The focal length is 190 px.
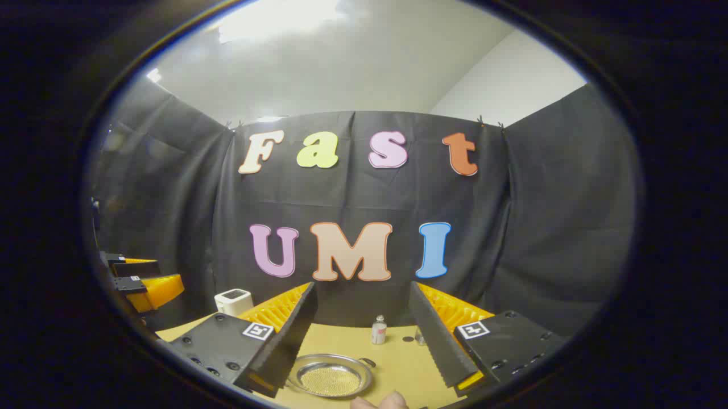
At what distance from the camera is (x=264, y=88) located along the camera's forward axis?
1.246m

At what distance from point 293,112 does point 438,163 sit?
5.238ft

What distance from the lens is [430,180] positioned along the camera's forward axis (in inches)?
35.39

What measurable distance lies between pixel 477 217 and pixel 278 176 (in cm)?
109.4

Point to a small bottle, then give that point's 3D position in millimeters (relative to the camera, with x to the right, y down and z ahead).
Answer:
(379, 329), at (57, 572, 605)

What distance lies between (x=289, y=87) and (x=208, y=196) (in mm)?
1421

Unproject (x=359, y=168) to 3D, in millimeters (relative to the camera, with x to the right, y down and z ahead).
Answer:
(-32, -233, 915)

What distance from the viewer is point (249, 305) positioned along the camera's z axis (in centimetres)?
68.2

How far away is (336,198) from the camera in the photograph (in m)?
0.870

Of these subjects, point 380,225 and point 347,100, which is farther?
point 347,100

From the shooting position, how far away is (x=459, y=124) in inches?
39.98

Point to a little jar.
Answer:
(420, 338)

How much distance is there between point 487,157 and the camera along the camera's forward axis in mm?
923

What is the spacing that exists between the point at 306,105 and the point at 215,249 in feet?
5.658

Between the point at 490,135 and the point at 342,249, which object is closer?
the point at 342,249

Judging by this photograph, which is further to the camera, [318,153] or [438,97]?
[438,97]

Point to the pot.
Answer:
(330,378)

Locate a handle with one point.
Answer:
(368, 362)

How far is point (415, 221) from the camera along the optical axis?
85.6 cm

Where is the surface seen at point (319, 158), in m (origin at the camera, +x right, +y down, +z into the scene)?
(-0.243, -0.301, 0.909)

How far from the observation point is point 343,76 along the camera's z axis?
4.341 feet
